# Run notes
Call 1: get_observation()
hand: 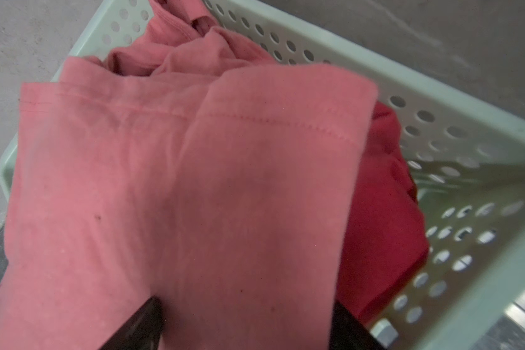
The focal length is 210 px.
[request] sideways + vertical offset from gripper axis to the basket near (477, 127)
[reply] 10.3 cm right, 6.7 cm up.
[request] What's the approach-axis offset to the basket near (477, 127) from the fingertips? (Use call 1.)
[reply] 3.1 cm.
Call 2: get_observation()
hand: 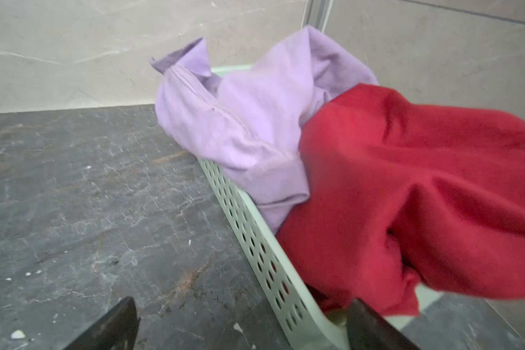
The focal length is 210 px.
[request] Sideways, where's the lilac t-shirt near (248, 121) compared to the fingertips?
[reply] 0.5 cm right.
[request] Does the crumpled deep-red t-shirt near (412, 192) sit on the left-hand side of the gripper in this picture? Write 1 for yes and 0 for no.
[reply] 0
